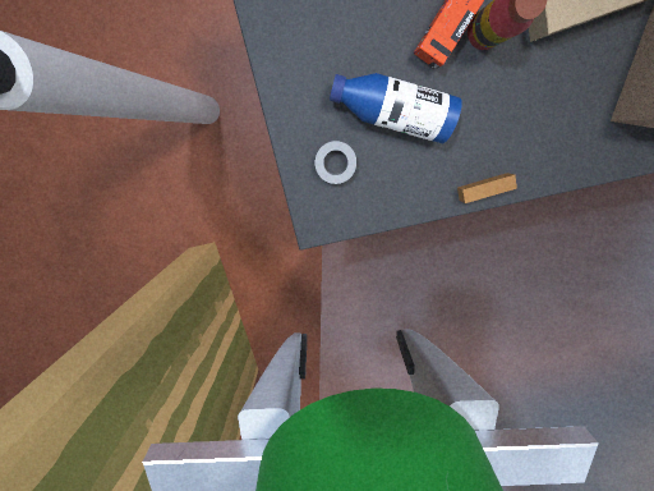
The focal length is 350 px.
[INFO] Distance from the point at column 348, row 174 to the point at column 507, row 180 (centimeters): 21.0 centimetres
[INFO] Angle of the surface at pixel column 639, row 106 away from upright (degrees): 0 degrees
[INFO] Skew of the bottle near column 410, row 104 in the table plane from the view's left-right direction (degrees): 15 degrees
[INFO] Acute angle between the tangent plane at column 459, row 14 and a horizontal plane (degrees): 0 degrees
